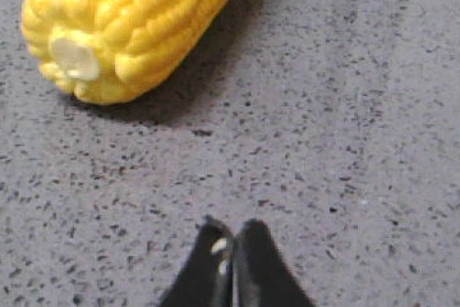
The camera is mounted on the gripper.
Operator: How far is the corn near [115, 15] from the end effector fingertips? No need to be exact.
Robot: about 0.09 metres
